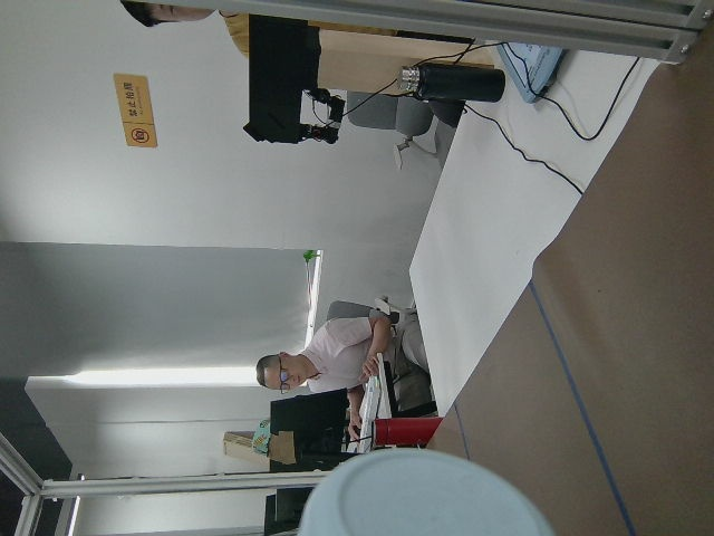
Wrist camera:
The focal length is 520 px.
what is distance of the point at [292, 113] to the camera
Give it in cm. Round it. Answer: 120 cm
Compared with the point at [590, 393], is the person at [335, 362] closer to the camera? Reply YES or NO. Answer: NO
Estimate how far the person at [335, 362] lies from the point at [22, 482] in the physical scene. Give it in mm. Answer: 1532 mm
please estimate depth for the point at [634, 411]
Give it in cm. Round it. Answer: 56 cm
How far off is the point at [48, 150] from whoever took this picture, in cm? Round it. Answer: 268 cm
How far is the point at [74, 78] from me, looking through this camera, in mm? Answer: 2428 mm
